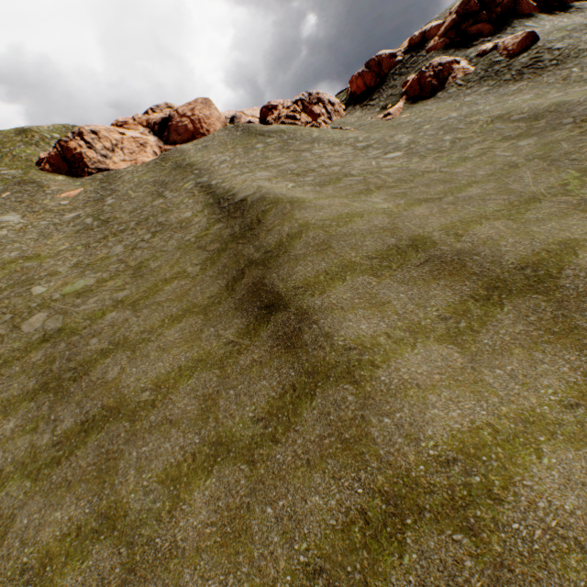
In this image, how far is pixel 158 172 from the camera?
30453 mm

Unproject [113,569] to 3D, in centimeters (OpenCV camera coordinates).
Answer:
(-378, 578, 616)

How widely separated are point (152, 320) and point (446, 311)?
11.2 m

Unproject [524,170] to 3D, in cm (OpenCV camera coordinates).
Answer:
(1157, -619, 1472)

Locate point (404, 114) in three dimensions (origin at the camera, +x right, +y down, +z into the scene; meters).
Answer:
(12.27, -19.91, 32.59)

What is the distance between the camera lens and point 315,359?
26.5 ft

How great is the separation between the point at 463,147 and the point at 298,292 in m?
17.5

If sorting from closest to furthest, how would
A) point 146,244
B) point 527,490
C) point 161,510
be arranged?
point 527,490 < point 161,510 < point 146,244

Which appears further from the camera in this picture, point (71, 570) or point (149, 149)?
point (149, 149)

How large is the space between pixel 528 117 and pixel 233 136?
27557 mm

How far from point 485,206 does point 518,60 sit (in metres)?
26.6

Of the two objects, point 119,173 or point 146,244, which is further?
point 119,173

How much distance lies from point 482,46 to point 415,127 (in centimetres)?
1485

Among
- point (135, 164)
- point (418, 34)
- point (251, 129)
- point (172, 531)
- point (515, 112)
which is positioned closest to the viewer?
point (172, 531)

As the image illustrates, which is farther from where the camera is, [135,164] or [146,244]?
[135,164]

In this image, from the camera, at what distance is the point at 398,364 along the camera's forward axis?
24.1 feet

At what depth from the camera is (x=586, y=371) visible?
6609 millimetres

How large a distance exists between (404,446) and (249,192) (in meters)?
16.2

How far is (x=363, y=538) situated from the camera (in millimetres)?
5070

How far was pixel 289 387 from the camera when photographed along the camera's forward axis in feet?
25.8

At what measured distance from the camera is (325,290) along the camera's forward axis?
32.8 feet

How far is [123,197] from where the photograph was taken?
88.4 feet

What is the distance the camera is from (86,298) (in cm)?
1545
